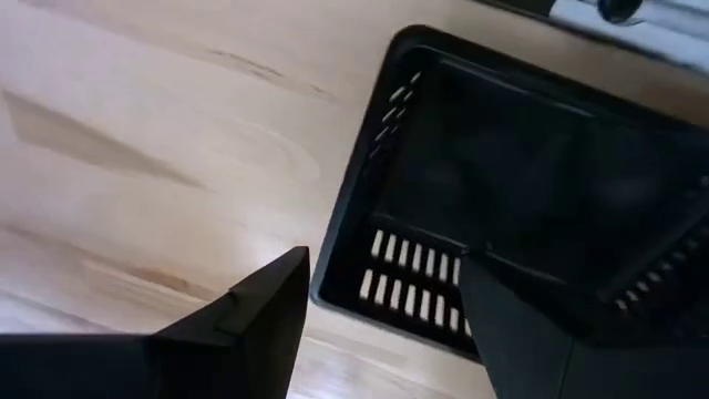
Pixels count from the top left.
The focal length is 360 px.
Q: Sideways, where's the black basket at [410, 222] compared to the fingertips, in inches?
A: 0.7 in right
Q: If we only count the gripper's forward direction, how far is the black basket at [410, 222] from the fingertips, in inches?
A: approximately 2.9 in
